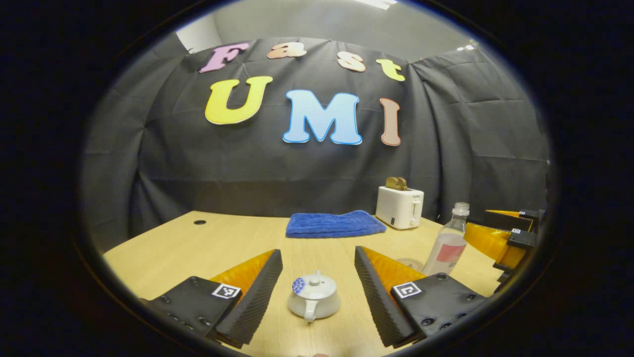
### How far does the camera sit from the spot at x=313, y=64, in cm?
That's 67.7 centimetres.

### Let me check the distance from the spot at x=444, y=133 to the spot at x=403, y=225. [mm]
Around 731 millimetres, point to point.

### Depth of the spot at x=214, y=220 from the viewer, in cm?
It's about 57.5 centimetres away.

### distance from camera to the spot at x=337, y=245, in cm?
I'd estimate 45.9 centimetres.

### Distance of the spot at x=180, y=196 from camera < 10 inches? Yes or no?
no

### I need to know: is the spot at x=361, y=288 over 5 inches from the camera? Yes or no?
yes

